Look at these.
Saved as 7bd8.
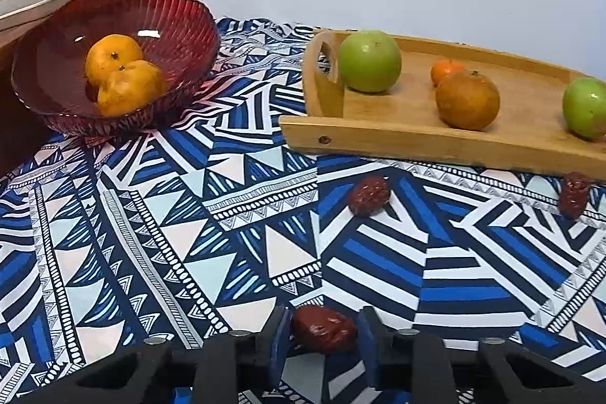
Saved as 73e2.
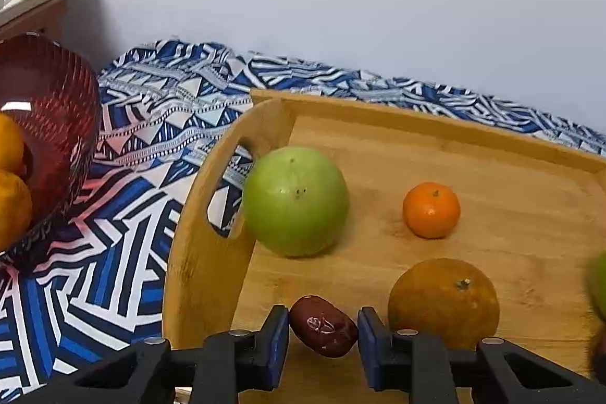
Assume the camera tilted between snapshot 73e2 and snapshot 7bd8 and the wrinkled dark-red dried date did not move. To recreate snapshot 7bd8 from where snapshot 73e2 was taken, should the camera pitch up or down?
Down.
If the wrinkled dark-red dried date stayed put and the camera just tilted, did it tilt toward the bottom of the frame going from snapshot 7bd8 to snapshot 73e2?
No.
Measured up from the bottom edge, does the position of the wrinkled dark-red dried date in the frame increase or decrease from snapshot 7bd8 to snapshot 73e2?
Decrease.
